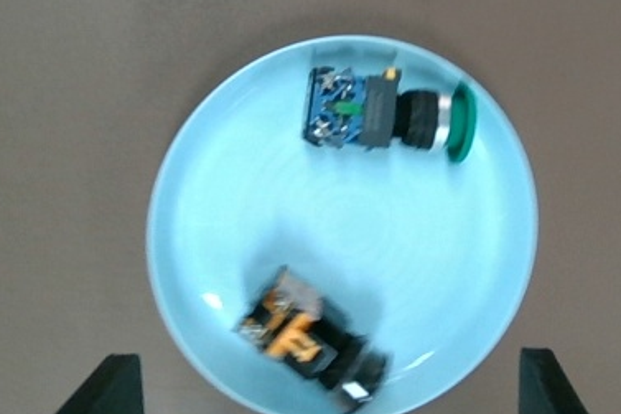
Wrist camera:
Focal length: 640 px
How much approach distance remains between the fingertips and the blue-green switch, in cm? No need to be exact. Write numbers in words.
Twelve centimetres

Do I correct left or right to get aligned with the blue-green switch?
Right

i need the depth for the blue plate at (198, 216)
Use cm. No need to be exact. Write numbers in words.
Thirty centimetres

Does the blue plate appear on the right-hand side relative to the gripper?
No

